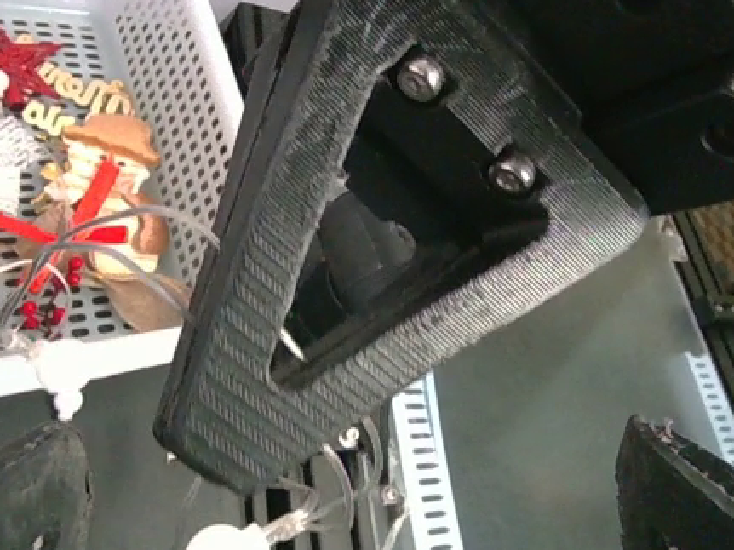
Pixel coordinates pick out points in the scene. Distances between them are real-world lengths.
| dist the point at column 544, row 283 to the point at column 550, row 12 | 4.0 centimetres |
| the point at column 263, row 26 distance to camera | 60.8 centimetres |
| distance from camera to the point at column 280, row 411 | 9.3 centimetres |
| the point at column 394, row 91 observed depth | 10.0 centimetres |
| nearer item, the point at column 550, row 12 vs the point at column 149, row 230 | The point at column 550, row 12 |
